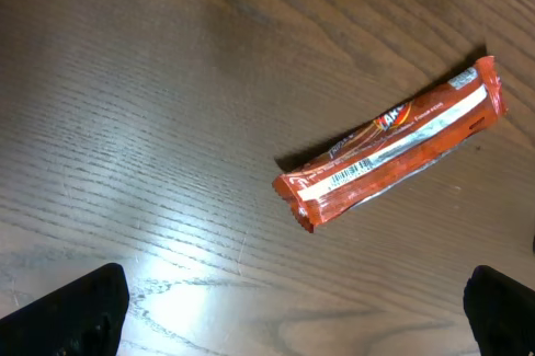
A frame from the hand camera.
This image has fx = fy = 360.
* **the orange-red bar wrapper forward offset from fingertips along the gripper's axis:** 0.154 m
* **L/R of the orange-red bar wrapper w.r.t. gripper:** right
